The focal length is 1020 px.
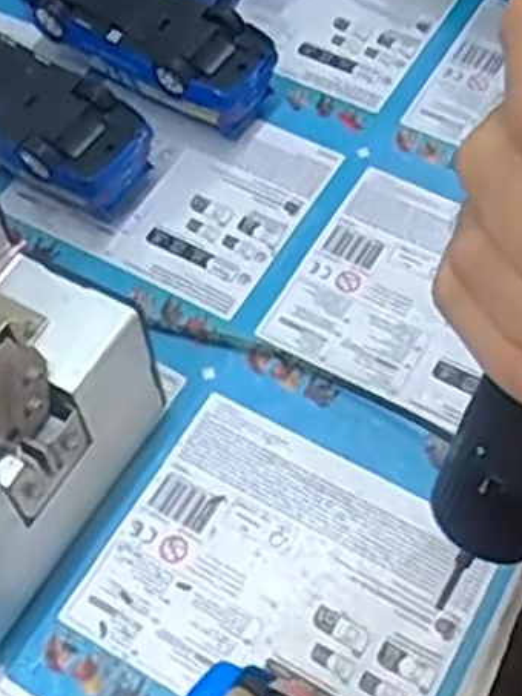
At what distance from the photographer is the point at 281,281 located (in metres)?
0.464

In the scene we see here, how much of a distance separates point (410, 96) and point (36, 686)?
33.0cm

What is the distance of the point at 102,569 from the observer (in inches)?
15.60

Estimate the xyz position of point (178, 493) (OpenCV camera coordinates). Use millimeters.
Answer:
(-32, 57, 410)

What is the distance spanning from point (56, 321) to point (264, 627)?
0.135 meters

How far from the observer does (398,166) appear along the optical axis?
0.494 m

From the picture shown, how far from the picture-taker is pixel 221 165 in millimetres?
497

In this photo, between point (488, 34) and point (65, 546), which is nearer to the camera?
point (65, 546)

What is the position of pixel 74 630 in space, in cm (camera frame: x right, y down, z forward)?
(-6.9, 10.4, 38.5)

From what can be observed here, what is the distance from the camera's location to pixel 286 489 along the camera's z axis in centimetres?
40.9

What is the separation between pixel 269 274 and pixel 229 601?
5.92 inches

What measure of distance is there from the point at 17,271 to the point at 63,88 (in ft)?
0.450

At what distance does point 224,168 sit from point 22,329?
0.582 feet

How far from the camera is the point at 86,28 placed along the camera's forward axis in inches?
19.34

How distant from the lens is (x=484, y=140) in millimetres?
208

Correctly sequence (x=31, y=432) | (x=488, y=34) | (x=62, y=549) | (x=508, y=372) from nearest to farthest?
(x=508, y=372) < (x=31, y=432) < (x=62, y=549) < (x=488, y=34)

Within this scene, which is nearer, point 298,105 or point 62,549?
point 62,549

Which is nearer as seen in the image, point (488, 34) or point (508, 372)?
point (508, 372)

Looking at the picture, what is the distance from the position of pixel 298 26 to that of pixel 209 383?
0.728 ft

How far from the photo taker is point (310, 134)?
50.6cm

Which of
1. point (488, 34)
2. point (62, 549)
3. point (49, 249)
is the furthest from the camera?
point (488, 34)

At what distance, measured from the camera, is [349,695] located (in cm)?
36.8

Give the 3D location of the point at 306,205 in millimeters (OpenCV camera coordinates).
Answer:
(21, -68, 481)
